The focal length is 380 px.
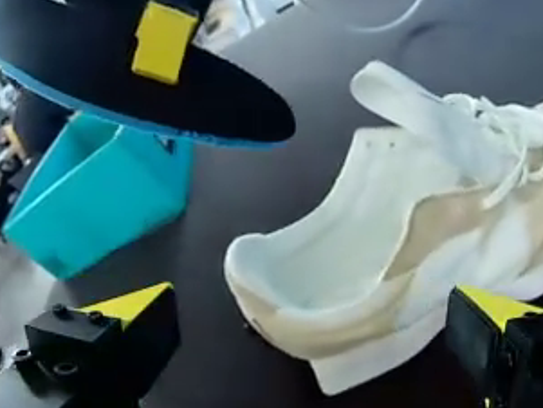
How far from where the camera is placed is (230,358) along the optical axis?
0.315 m

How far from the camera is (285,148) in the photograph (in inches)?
19.07

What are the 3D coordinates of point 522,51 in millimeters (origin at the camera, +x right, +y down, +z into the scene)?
(291, -170, 348)

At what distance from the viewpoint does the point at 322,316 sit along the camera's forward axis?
0.192m

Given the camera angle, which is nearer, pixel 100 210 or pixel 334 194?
pixel 334 194

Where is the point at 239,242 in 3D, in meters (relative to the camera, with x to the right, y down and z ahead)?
(-0.019, 0.022, 0.217)

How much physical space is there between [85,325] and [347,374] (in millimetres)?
198

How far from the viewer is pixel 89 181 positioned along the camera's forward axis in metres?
0.469

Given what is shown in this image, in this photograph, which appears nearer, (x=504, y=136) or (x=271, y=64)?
(x=504, y=136)

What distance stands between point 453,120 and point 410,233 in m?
0.058

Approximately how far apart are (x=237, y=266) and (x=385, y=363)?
11.4 cm

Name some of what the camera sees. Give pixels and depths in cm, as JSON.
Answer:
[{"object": "insole", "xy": [67, 49], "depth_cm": 13.7}, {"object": "shoe", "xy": [437, 217], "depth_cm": 16.9}]

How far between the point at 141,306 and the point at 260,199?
1.163 ft

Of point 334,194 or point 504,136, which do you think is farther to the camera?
point 334,194

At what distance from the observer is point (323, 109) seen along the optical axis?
1.629 feet

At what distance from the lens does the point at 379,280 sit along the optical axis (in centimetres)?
18.0

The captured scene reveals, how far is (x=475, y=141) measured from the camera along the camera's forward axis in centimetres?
16.3

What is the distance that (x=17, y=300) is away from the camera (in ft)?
9.152
